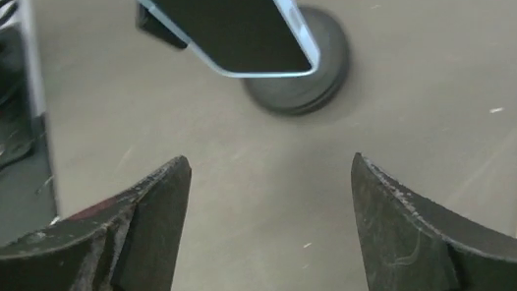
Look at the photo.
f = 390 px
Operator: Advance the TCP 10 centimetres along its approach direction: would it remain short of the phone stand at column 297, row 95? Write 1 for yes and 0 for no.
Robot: 1
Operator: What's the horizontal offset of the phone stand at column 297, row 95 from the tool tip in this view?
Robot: Right: 2.0 centimetres.
